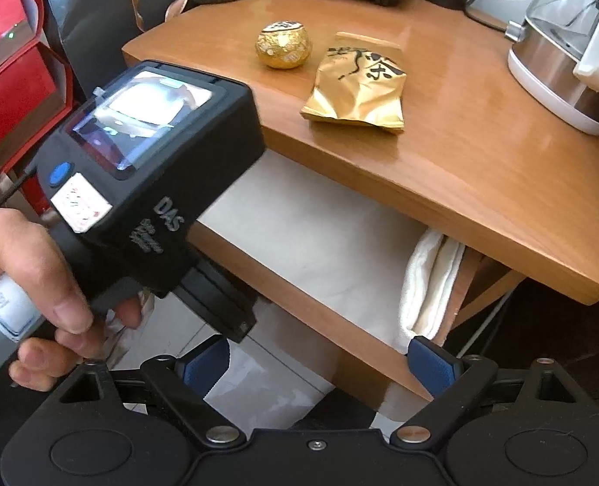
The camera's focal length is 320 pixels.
Can you tell me which is farther away, the white cloth near (423,291) or the gold foil ball near (282,44)?
The white cloth
Distance from camera: which is greater, the spot at (409,77) or the gold tea packet near (358,86)?
The spot at (409,77)
Which object has the greater depth, the spot at (320,214) or the spot at (580,363)?
The spot at (320,214)
Give me the depth of the spot at (267,125).
About 0.192 m
Depth check: is the spot at (442,178) in front of the spot at (107,35) from the camera's point of view? Answer yes or no.
Yes
